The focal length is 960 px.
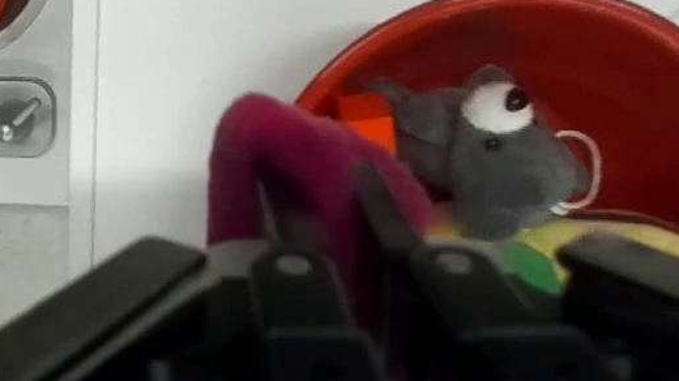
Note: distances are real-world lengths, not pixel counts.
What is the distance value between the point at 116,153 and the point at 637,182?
0.174 meters

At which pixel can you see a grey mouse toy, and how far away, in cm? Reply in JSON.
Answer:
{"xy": [505, 172], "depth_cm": 29.4}

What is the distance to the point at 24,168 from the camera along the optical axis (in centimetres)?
70.8

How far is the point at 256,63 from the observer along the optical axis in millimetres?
332

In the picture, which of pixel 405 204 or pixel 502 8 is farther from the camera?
pixel 502 8

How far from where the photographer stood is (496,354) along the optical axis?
10.7 centimetres

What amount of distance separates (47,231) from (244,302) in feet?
3.695

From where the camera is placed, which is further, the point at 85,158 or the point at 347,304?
the point at 85,158

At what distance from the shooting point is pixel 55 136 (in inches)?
27.51

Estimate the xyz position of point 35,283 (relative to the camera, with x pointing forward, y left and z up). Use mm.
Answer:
(1215, 395, -124)

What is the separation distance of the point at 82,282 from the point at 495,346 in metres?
0.050

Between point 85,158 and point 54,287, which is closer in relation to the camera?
point 85,158

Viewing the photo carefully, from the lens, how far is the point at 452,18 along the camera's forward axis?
0.955ft

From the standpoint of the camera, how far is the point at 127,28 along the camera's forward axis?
320 mm

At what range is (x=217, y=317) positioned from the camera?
0.125 m

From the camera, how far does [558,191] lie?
300mm

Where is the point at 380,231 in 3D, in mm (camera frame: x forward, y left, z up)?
(146, -6, -6)

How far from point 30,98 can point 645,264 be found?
613 millimetres
